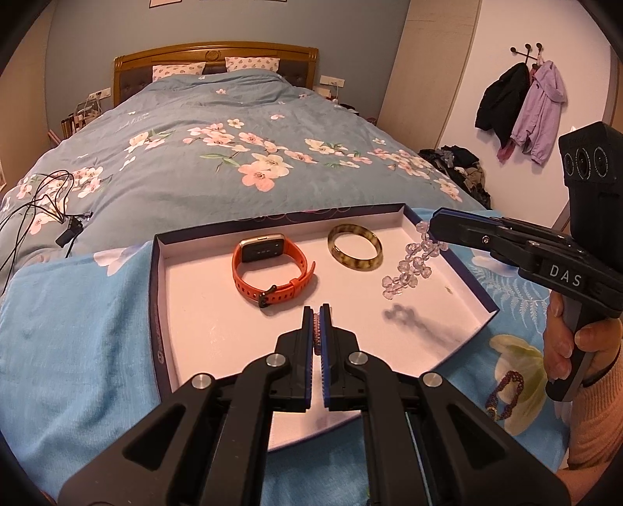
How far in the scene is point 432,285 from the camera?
0.804 feet

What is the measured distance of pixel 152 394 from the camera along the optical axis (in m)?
0.114

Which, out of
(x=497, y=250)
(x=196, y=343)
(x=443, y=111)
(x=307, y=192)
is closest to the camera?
(x=497, y=250)

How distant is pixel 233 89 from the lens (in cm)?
124.3

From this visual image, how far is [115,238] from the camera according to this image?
27.8cm

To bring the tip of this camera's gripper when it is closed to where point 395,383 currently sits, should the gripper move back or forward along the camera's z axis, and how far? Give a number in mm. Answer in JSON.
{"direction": "back", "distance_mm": 66}

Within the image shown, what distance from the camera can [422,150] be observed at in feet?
5.302

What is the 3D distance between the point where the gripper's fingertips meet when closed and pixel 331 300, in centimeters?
7.9

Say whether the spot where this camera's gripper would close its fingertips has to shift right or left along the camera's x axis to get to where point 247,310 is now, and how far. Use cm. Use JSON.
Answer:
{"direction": "left", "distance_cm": 5.4}

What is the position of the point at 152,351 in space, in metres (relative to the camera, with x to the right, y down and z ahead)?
(-0.099, 0.062, 0.113)

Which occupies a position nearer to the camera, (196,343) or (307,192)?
(196,343)

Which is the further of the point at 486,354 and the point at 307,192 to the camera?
the point at 307,192

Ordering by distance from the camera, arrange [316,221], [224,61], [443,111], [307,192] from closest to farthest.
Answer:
[316,221], [307,192], [224,61], [443,111]

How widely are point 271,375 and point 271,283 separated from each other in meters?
0.139

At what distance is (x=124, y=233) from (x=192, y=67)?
1786mm

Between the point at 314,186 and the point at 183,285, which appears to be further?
the point at 314,186

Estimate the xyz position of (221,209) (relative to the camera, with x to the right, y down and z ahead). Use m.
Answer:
(-0.154, -0.068, 0.375)

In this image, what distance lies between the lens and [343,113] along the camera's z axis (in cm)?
116.5

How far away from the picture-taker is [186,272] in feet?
0.643

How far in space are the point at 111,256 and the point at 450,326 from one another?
358 millimetres

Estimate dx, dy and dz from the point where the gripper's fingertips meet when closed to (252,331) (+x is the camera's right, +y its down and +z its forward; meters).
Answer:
(-0.047, 0.027, 0.042)

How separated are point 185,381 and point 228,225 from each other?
141 millimetres

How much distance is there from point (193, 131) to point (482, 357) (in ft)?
2.470

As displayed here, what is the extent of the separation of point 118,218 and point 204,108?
0.705 metres

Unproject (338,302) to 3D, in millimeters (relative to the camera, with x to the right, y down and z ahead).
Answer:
(21, 45, 207)

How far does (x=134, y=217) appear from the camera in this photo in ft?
1.007

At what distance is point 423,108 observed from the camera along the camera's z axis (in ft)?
5.691
